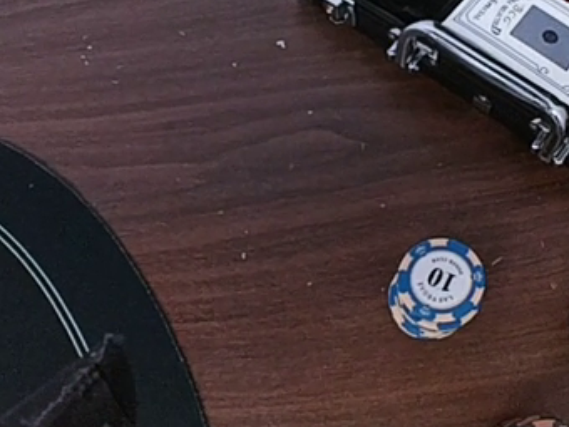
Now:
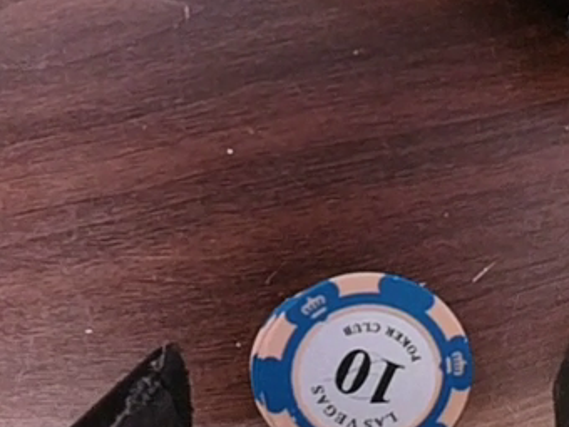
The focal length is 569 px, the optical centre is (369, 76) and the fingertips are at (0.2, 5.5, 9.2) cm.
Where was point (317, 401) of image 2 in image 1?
[419, 288]
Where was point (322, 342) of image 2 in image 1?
[423, 264]
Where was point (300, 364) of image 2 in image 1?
[413, 273]
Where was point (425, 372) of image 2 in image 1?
[465, 279]
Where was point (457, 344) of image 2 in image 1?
[478, 268]
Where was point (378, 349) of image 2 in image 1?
[445, 268]
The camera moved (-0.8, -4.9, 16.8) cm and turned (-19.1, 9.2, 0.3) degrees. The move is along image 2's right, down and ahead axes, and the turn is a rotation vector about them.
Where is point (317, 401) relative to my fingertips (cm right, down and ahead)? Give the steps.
Match in image 1: (419, 288)
Lens distortion: large, but it has little effect on this depth
Without the rotation = (419, 288) rotated by (19.1, -9.2, -0.3) degrees = (327, 89)
Shift in y = 89 - 401 = -312 px
Pixels from centre = 89 - 76 = 13 px
Depth = (focal length * move down - pixels from centre * move ahead) / shift = (569 * (-4.9) - 13 * 16.8) / (-312) = (-2788.1 - 218.4) / (-312) = -3006.5 / (-312) = 9.6 cm
Right of the camera: about -1.0 cm
Down from the camera: about 6.2 cm
Offset = (right, down, depth) - fingertips = (-1.0, 6.2, 9.6) - (0.2, 5.5, 9.2) = (-1.2, 0.7, 0.4) cm
Would closing now pinch that exact spot? yes
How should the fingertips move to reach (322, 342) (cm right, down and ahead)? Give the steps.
Match in image 1: (423, 264)
Lens distortion: large, but it has little effect on this depth
Without the rotation = (423, 264) rotated by (19.1, -9.2, -0.3) degrees = (331, 67)
Shift in y = 67 - 342 = -275 px
Pixels from centre = 67 - 76 = -9 px
Depth = (focal length * move down - pixels from centre * move ahead) / shift = (569 * (-4.9) - (-9) * 16.8) / (-275) = (-2788.1 - (-151.2)) / (-275) = -2636.9 / (-275) = 9.6 cm
Right of the camera: about -0.9 cm
Down from the camera: about 4.9 cm
Offset = (right, down, depth) - fingertips = (-0.9, 4.9, 9.6) - (0.2, 5.5, 9.2) = (-1.1, -0.6, 0.4) cm
Would closing now pinch that exact spot? maybe
